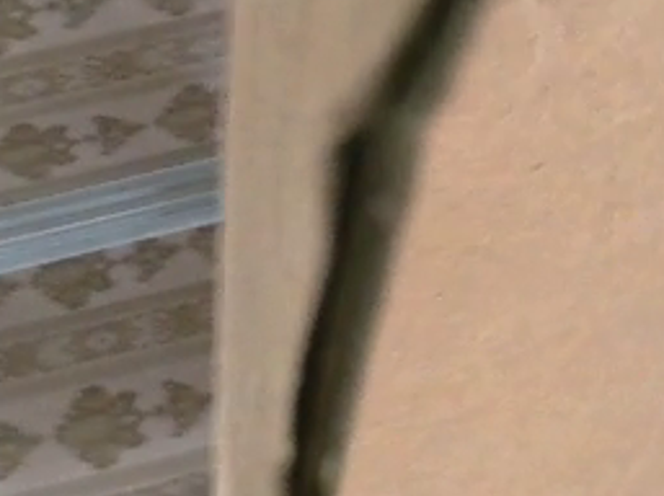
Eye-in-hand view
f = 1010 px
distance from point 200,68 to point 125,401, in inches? 10.2 inches.
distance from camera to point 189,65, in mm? 750 millimetres.
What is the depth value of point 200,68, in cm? 75.6 centimetres.
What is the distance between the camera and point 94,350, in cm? 78.8 centimetres.
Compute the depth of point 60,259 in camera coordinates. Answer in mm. 829 millimetres.
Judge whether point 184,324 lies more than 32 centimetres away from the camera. Yes.
